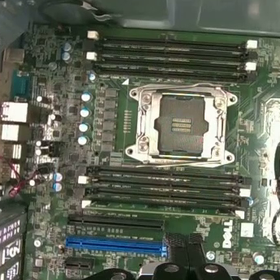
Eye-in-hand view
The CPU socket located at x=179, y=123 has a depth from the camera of 30.1 centimetres.
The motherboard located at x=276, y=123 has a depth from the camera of 29.4 centimetres.
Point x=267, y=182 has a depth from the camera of 29.4 centimetres.
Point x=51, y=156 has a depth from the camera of 31.6 centimetres.
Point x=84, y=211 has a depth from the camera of 31.3 centimetres.
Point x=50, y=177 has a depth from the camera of 31.8 centimetres.
